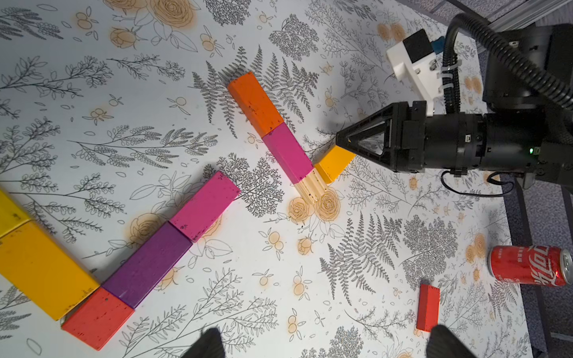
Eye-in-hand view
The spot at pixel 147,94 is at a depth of 0.266 m.
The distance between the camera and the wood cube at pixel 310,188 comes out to 0.310 m.
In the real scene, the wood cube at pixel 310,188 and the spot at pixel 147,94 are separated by 0.178 m, point to point.
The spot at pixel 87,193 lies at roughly 0.234 m from the camera.
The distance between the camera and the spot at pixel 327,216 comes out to 0.331 m.
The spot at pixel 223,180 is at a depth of 0.267 m.
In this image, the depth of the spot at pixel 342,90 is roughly 0.378 m.
